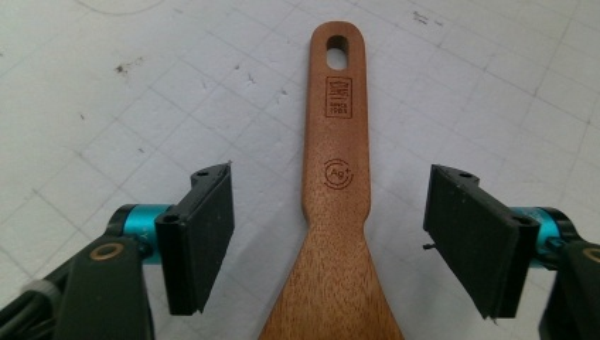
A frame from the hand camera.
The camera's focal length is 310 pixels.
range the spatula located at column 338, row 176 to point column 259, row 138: 38 mm
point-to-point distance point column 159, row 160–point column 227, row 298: 60 mm
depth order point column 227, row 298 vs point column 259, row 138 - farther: point column 259, row 138
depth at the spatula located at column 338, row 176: 112 mm
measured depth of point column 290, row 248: 111 mm
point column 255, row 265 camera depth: 109 mm
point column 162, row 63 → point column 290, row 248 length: 103 mm
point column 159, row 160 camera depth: 123 mm
